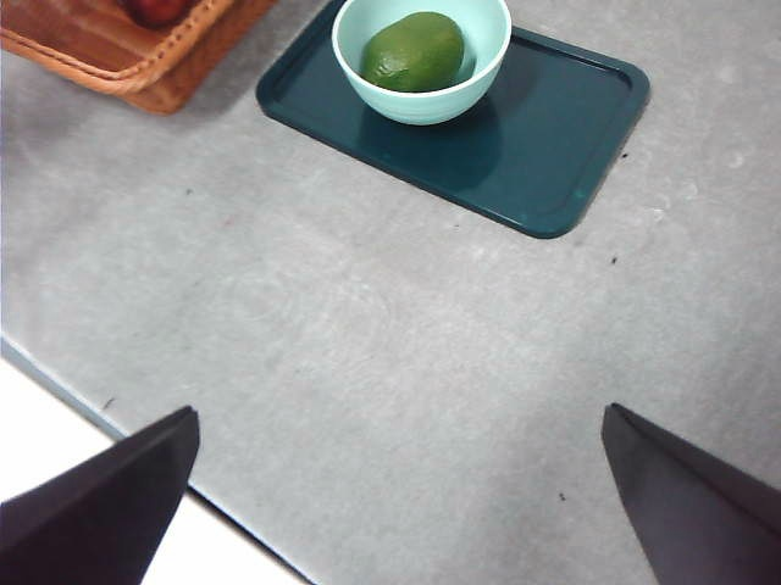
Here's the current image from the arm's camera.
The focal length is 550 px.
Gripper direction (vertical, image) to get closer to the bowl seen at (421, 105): up.
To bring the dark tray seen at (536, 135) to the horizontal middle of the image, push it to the left.
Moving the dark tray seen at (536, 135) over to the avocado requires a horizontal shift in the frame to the left.
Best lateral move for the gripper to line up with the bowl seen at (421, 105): right.
